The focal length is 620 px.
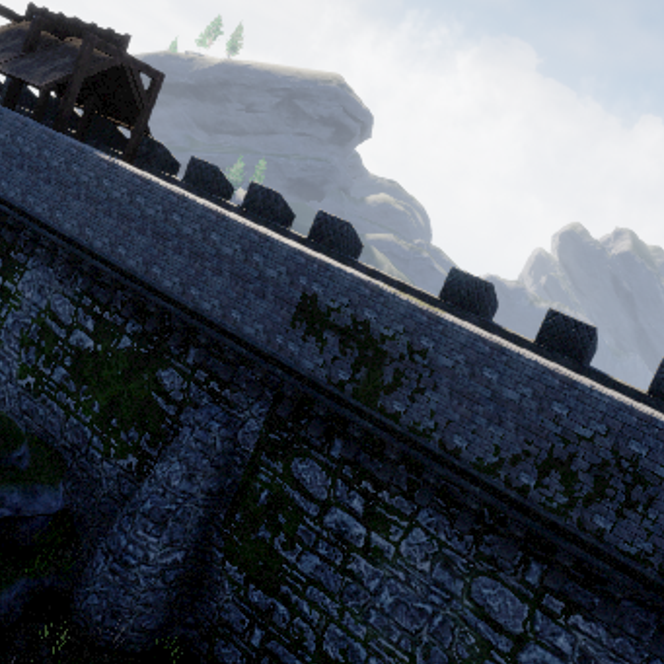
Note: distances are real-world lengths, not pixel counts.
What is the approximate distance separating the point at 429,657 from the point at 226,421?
7.13 metres

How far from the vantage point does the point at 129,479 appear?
1786 cm

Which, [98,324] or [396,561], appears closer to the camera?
[396,561]

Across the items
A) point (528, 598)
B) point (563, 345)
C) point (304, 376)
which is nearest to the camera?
point (528, 598)

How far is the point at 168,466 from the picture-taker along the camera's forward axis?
15.9 m

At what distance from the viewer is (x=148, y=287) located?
17278 mm

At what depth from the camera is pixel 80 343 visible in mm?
19300

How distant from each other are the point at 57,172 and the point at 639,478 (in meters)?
17.9

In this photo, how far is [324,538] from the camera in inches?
569

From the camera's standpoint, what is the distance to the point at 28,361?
20.5 m

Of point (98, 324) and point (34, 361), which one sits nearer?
point (98, 324)

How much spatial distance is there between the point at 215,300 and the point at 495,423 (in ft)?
25.4

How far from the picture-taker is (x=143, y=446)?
1767 cm

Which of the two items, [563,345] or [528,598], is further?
[563,345]

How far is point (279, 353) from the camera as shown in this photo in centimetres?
1483

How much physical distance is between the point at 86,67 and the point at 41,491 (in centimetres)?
1336

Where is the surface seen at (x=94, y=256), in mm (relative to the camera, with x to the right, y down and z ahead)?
(-6631, -2180, 18554)

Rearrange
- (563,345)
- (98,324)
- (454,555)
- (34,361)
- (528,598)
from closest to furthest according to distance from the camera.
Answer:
(528,598), (454,555), (563,345), (98,324), (34,361)

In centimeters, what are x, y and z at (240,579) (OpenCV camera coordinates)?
(-213, 597, 1564)

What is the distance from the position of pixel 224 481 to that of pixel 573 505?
340 inches

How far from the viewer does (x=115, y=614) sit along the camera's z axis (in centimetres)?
1546

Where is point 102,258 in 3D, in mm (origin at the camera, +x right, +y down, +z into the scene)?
(-6315, -2092, 18251)

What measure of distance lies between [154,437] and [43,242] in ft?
23.8
